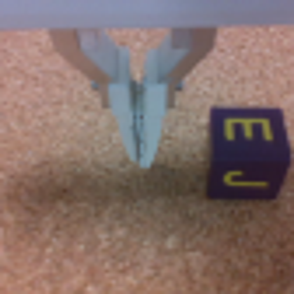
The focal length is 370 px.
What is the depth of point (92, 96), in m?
0.250
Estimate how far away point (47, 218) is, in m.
0.193
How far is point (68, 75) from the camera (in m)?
0.266
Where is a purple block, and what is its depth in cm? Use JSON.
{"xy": [243, 155], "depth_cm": 16.8}
